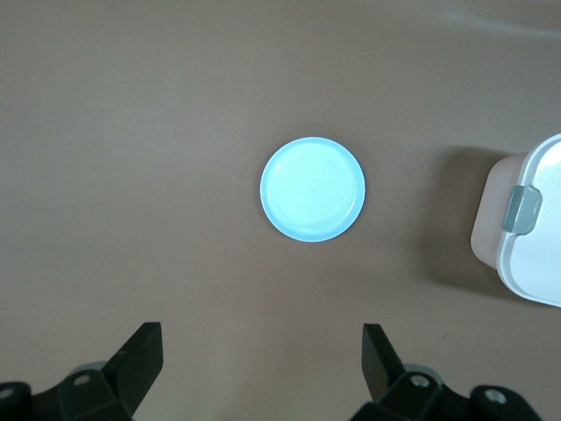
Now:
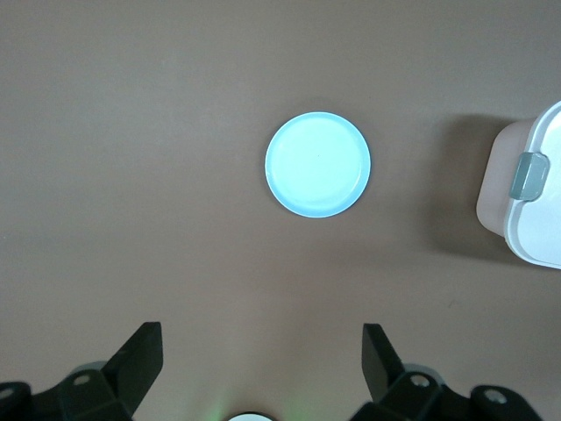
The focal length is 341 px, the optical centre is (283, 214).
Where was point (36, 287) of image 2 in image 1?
[22, 299]
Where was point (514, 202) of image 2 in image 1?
[507, 234]
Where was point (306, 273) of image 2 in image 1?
[297, 297]
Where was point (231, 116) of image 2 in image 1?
[230, 137]
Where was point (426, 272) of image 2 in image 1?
[419, 302]
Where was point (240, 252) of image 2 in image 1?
[231, 273]
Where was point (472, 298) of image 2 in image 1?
[466, 332]
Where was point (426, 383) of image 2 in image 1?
on the gripper
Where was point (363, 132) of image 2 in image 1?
[358, 158]
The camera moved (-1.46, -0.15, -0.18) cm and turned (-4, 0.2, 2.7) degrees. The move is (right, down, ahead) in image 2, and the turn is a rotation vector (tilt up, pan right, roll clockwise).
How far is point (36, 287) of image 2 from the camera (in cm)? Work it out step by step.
Same point in image 1: (22, 299)
Lens distortion: small
Corrected for the turn = (22, 299) rotated by (4, -0.2, -2.7) degrees = (28, 286)
Disparity in x = 28 - 36 = -8 px, too small to triangulate
Estimated depth ≈ 68.2 cm
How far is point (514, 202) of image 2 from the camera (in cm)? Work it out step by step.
Same point in image 1: (507, 234)
Lens distortion: small
Corrected for the turn = (507, 234) rotated by (4, -0.2, -2.7) degrees = (505, 200)
Disparity in x = 505 - 514 = -9 px, too small to triangulate
Estimated depth ≈ 47.2 cm
